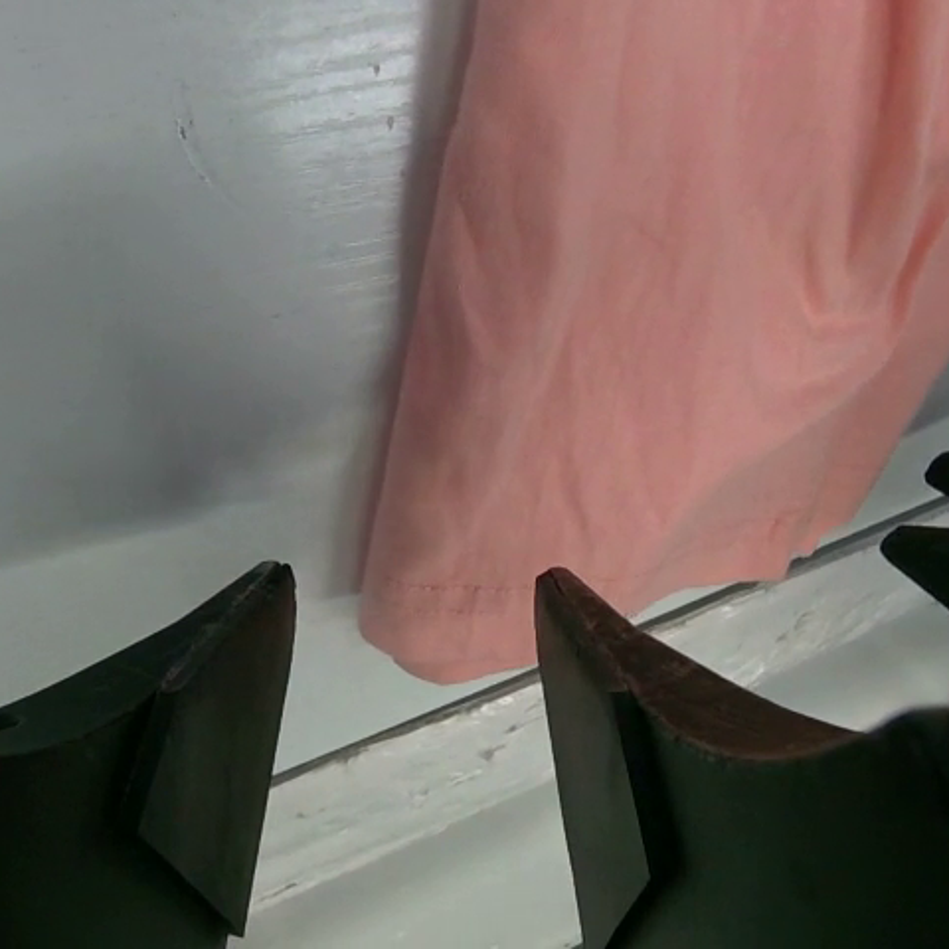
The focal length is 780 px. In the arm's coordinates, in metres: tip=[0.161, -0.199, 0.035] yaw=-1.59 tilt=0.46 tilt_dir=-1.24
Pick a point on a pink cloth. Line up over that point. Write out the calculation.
Pink cloth: pixel (732, 218)
Where the gripper would land: (363, 479)
Offset right in the image ≈ 0.079 m
Offset up in the image ≈ 0.048 m
Image right, in the arm's axes = (cos(yaw), sin(yaw)) = (cos(-1.59), sin(-1.59)) = (-0.019, -1.000)
Image up, in the arm's axes = (-sin(yaw), cos(yaw)) = (1.000, -0.019)
Move = offset right × image right + offset up × image up = 0.079 × (-0.019, -1.000) + 0.048 × (1.000, -0.019) = (0.046, -0.080) m
Goal = tip + move = (0.161, -0.199) + (0.046, -0.080) = (0.207, -0.279) m
Distance to move = √(0.046² + (-0.080)²) = 0.092 m
Lined up to begin with (within 0.02 m)? 0.092 ≥ 0.02, so no
